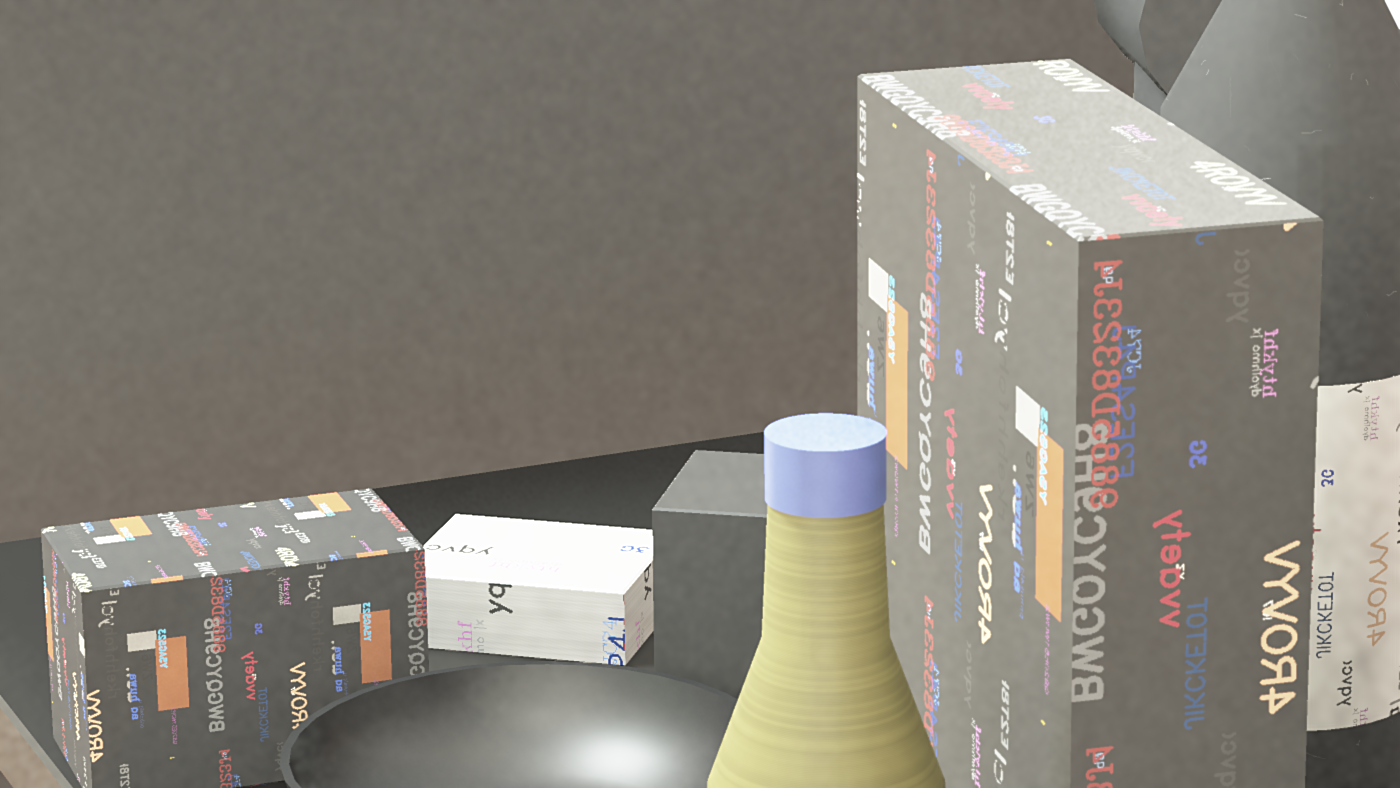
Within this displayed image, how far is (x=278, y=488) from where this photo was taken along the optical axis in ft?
6.052

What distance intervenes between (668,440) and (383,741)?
0.506 m

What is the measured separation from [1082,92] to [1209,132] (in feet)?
0.561

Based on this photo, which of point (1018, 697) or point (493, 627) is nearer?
point (1018, 697)

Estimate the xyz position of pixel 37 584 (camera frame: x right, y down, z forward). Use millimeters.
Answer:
(-251, 72, 1644)

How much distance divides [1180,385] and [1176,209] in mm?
43

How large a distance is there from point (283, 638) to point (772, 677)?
403mm

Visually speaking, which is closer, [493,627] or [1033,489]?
[1033,489]

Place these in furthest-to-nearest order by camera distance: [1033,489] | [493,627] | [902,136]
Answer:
[493,627] → [902,136] → [1033,489]

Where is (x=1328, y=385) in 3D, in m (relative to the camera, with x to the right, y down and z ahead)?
(0.195, -0.003, 1.348)

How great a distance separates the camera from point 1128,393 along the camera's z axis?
1049 mm

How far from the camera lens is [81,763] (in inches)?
56.93

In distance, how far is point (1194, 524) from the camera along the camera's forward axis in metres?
1.064

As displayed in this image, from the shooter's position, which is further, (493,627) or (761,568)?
(493,627)

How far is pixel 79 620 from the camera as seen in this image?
1420 mm

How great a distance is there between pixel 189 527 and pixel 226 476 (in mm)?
366

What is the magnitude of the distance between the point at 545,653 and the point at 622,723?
4.94 inches

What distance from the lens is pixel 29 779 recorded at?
150.1 cm

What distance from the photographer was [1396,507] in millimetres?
1371

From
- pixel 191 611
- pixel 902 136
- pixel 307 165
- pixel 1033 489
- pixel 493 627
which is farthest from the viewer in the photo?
pixel 307 165

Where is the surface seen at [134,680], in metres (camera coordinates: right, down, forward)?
(-0.186, 0.094, 1.426)

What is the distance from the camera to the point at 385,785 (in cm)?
141.5

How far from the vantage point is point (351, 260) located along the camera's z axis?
1830mm
